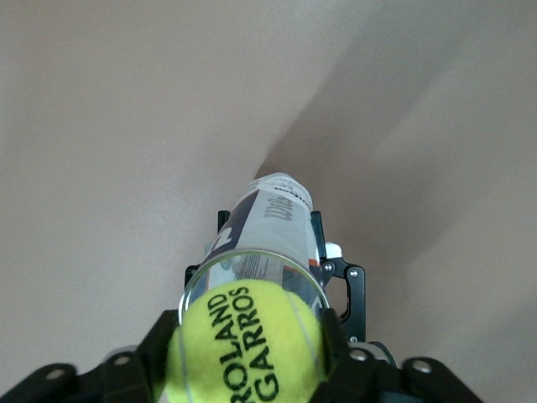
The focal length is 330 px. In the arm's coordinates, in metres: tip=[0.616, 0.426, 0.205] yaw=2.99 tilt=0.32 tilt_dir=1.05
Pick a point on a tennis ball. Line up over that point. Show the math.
Tennis ball: at (247, 343)
Going straight down, the gripper lands at: (280, 183)
Error right in the image ~ 0.007 m, after correcting for the viewing angle (in raw pixels, the point is left of the landing spot)
Error up in the image ~ 0.026 m, after correcting for the viewing angle (in raw pixels, the point is below the landing spot)
Image right, in the arm's axes = (cos(yaw), sin(yaw)) = (cos(2.99), sin(2.99)) = (-0.989, 0.151)
Image up, in the arm's axes = (-sin(yaw), cos(yaw)) = (-0.151, -0.989)
Move = error right * image right + error up * image up = 0.007 * (-0.989, 0.151) + 0.026 * (-0.151, -0.989) = (-0.011, -0.025) m
New position = tip + move = (0.616, 0.426) + (-0.011, -0.025) = (0.605, 0.401) m
Distance to move = sqrt((-0.011)**2 + (-0.025)**2) = 0.027 m
Lined up already (within 0.02 m)? 0.027 >= 0.02, so no
